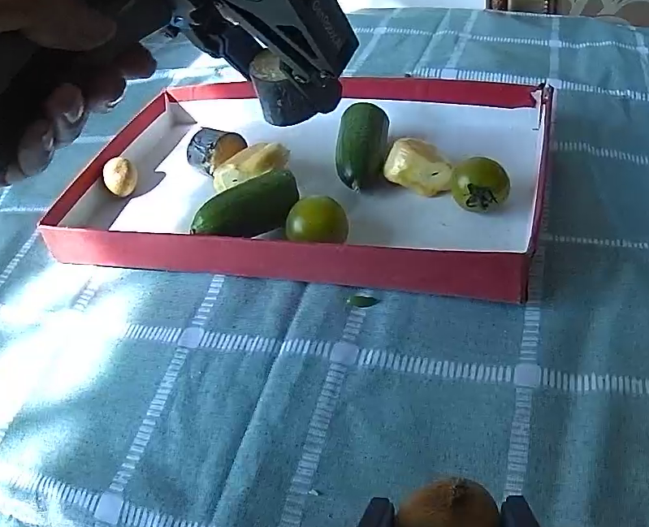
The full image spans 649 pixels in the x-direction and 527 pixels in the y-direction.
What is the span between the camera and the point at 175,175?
0.446 meters

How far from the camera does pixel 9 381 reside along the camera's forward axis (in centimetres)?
32.7

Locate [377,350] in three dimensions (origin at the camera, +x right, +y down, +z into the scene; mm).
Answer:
(26, 43, 298)

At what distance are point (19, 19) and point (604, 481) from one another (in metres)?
0.276

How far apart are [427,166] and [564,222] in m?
0.090

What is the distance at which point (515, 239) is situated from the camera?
33.5 cm

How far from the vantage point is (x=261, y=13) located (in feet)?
0.702

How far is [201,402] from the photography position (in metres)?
0.293

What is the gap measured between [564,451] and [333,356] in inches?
4.74

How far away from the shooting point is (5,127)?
0.175 m

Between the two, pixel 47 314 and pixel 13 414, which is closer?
pixel 13 414

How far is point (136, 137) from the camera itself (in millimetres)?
474

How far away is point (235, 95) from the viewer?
0.491m

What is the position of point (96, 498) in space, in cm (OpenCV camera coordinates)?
(-11.3, 10.5, 26.0)

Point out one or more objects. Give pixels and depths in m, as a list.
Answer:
- brown kiwi (446, 525): 0.119 m
- small tan fruit (119, 176): 0.426 m
- green scrap (363, 300): 0.323 m

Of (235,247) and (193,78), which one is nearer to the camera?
(235,247)

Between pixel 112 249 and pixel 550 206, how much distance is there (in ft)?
0.898

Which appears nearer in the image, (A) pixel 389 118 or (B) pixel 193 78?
(A) pixel 389 118
